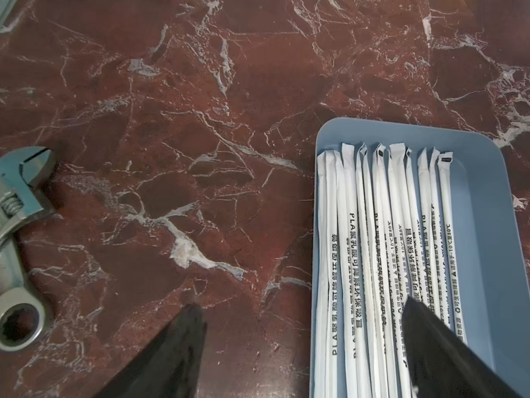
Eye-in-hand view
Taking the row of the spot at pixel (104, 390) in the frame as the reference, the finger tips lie above it.
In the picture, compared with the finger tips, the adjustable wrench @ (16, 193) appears higher.
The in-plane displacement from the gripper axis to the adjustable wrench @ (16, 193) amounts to 224 millimetres left and 20 millimetres down.
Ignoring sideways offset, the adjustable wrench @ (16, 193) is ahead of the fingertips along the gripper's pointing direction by 108 millimetres.
